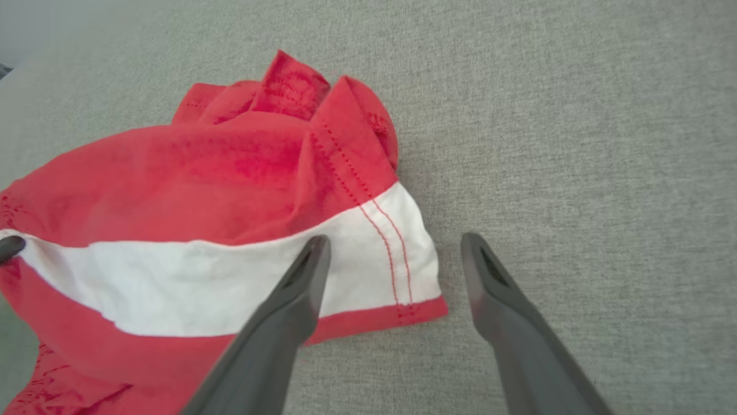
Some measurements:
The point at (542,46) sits 146 mm from the camera.
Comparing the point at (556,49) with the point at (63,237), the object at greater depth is the point at (63,237).
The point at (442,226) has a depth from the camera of 137 mm.
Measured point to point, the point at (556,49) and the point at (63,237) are 284 mm apart.
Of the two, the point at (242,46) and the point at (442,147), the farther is the point at (242,46).
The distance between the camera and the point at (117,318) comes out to 136 mm.
